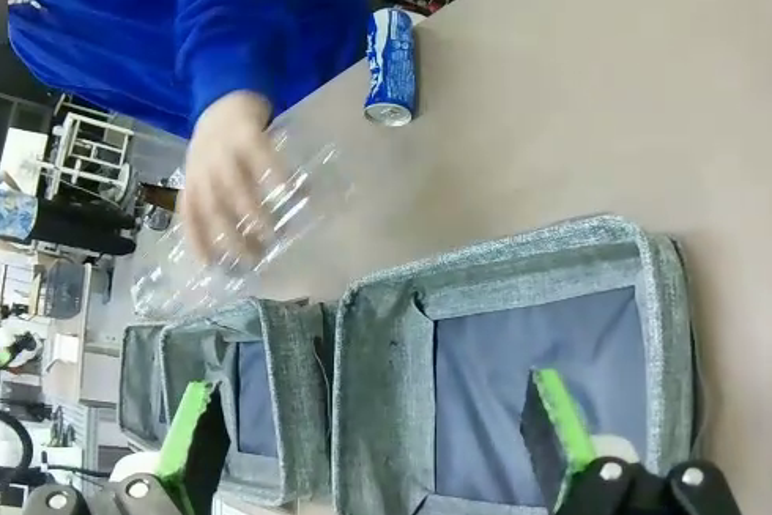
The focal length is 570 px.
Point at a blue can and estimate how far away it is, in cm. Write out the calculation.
Location: (391, 37)
Edges: (389, 125), (394, 8)
Size in pixels = sqrt((394 - 389)^2 + (125 - 8)^2) = 117 px
Physical size ≈ 13.2 cm
Depth = focal length * physical size / size in pixels = 570 * 13.2 / 117 = 64.3 cm
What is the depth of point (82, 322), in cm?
209.7
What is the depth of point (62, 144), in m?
4.789
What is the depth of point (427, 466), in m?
0.474
